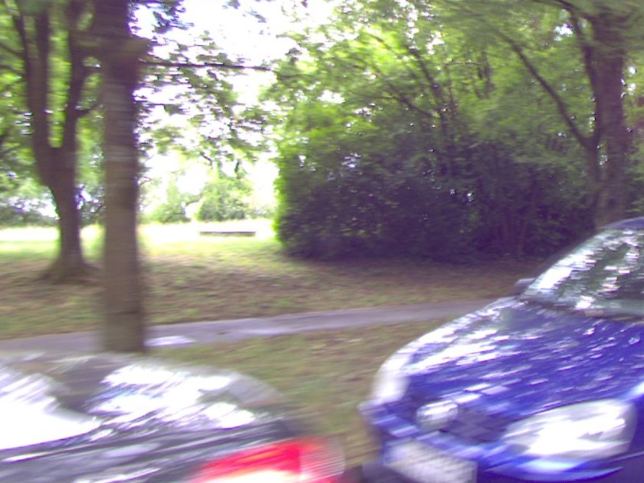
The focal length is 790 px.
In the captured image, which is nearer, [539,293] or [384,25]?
[539,293]

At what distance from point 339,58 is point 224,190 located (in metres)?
39.8

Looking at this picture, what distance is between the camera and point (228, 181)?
6474 centimetres

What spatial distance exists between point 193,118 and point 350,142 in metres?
3.76

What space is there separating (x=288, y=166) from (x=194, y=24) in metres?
3.36

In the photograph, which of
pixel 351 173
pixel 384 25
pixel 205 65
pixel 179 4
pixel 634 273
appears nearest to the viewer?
pixel 634 273

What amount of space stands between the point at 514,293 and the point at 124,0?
3484 millimetres

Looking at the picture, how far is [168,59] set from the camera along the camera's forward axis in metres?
14.5

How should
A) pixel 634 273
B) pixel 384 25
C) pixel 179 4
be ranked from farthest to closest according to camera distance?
pixel 384 25
pixel 179 4
pixel 634 273

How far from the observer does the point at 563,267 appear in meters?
4.58

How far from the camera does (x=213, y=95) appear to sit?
54.8 ft

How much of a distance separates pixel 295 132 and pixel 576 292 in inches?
570

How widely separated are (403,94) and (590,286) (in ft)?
50.0

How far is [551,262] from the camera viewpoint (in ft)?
15.0

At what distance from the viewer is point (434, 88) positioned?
18.1m

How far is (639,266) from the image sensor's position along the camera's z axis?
16.4 ft

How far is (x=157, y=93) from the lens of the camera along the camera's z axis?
17.6m

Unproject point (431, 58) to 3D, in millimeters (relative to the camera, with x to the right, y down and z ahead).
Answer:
(2500, -4033, 17746)

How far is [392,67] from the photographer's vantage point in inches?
721

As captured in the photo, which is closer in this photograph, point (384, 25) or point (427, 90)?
point (384, 25)

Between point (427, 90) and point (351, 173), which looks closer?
point (351, 173)

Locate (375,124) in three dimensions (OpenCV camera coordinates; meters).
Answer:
(1.19, -2.44, 17.10)

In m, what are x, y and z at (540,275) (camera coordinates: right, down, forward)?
(1.29, 0.20, 4.52)
